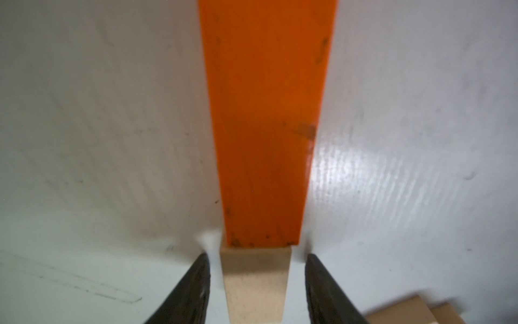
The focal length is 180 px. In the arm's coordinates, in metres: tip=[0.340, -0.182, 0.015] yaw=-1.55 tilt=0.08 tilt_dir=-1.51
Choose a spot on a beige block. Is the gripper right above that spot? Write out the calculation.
Beige block: at (256, 269)
Going straight down, the gripper lands at: (257, 263)
Offset right in the image ≈ -0.001 m
Offset up in the image ≈ 0.016 m (measured parallel to the ground, though from here the point appears below the landing spot)
Image right, in the arm's axes = (cos(yaw), sin(yaw)) = (cos(-1.55), sin(-1.55)) = (0.021, -1.000)
Image up, in the arm's axes = (-sin(yaw), cos(yaw)) = (1.000, 0.021)
Move = offset right × image right + offset up × image up = -0.001 × (0.021, -1.000) + 0.016 × (1.000, 0.021) = (0.016, 0.001) m
Goal = tip + move = (0.340, -0.182) + (0.016, 0.001) = (0.356, -0.181) m
Distance to move = √(0.016² + 0.001²) = 0.016 m
Lined up (within 0.02 m)? 0.016 < 0.02, so yes
